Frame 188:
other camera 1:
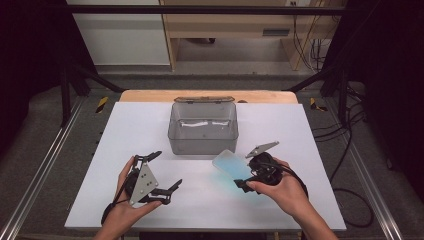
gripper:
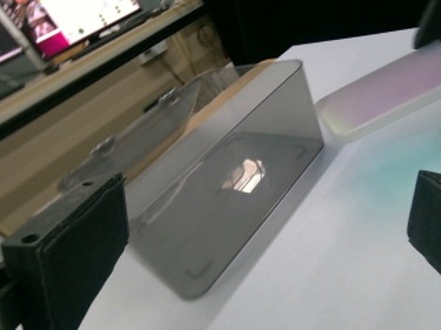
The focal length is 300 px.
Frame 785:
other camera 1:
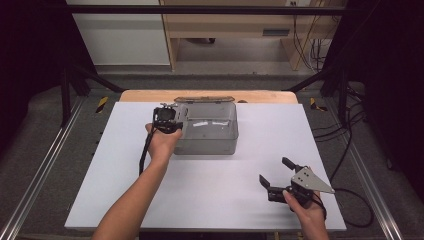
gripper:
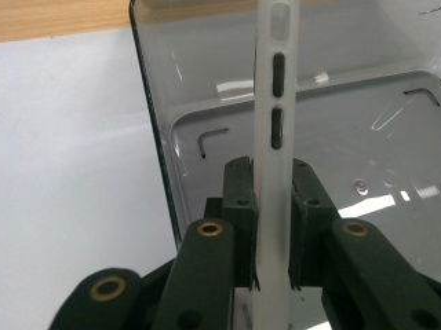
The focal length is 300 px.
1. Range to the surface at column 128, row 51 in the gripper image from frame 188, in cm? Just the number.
113.3
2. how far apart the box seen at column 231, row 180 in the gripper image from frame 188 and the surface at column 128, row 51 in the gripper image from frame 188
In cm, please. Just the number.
105.4
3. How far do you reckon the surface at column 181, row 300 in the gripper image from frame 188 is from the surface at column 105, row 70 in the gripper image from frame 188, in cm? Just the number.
102.7
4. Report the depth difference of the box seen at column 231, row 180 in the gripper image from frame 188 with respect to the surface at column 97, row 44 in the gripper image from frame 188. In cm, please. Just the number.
-134.6
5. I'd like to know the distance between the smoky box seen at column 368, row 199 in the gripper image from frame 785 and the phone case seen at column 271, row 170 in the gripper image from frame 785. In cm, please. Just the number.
14.5
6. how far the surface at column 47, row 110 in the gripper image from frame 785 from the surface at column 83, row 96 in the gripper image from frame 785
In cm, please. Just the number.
2.5
